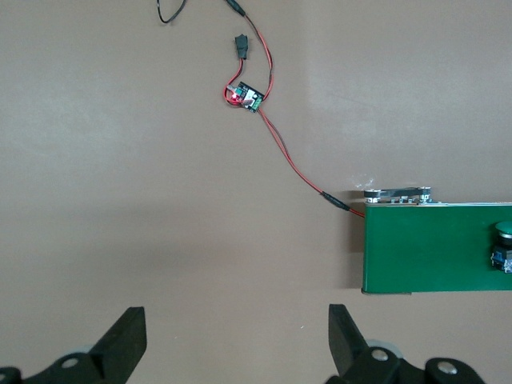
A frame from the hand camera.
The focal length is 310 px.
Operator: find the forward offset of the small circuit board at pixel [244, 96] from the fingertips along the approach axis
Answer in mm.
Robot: about 394 millimeters
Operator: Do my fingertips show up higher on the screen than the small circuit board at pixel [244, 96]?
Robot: no
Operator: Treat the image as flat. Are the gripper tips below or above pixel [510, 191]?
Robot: below
